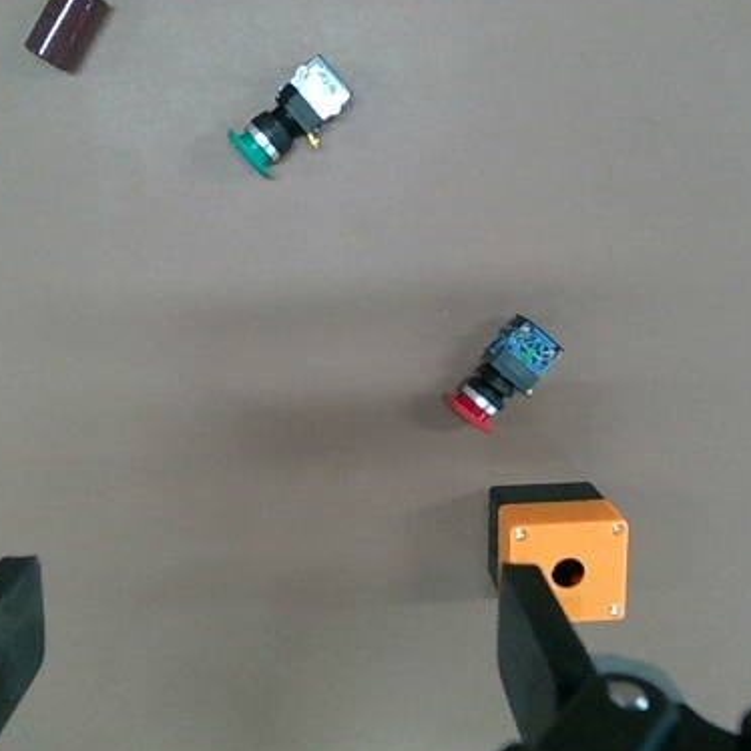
Prompt: side-to-side offset of the maroon cylinder from fingertips
Round it.
Response: 6 inches left to line up with the maroon cylinder.

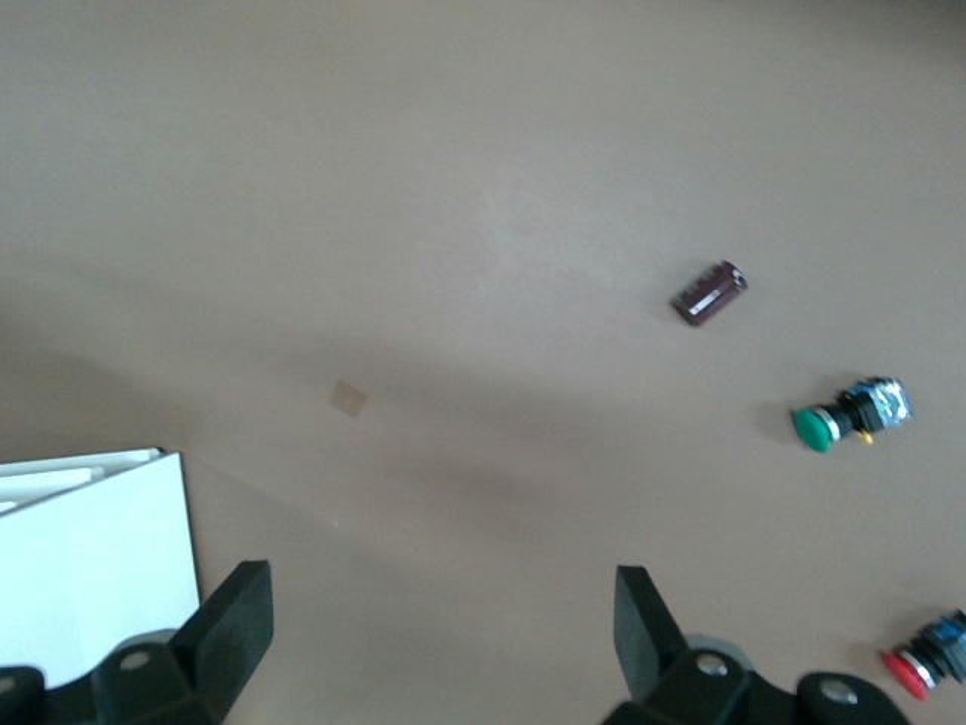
Prompt: side-to-side offset of the maroon cylinder from fingertips
Round it.
Response: 8 inches right to line up with the maroon cylinder.

